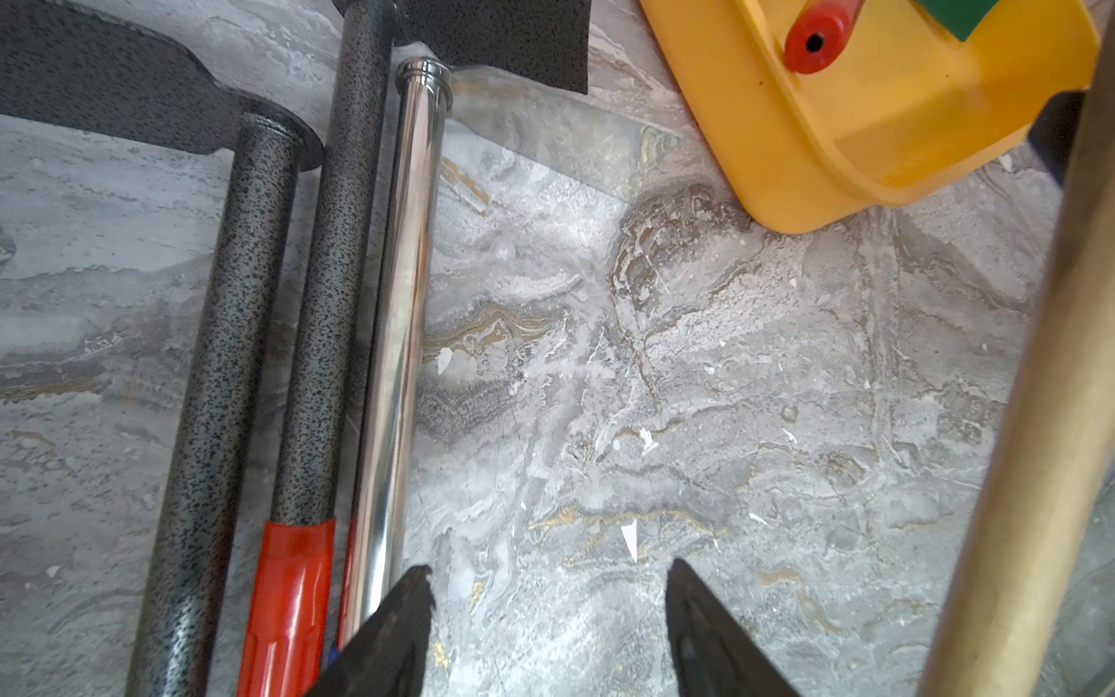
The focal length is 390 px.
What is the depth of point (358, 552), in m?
0.149
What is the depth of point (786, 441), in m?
0.241
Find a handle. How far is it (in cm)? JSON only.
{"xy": [280, 664], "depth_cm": 13.6}
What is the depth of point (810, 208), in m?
0.218
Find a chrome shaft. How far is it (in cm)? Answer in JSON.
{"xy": [377, 521], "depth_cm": 15.2}
